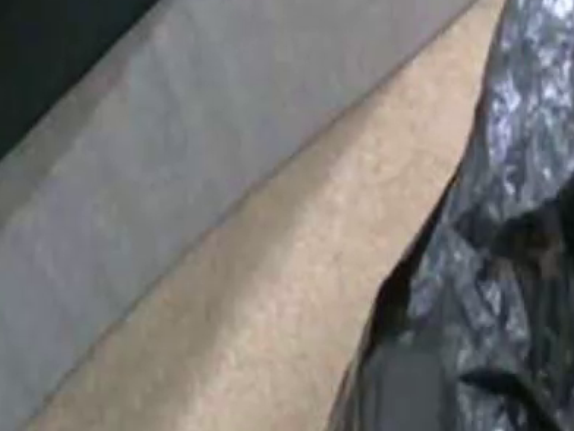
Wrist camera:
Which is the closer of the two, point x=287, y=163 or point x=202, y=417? Point x=202, y=417
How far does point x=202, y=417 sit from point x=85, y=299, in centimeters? 11.1 cm
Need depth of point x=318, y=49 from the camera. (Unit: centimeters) 64.4 cm
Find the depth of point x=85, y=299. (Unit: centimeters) 57.2 cm
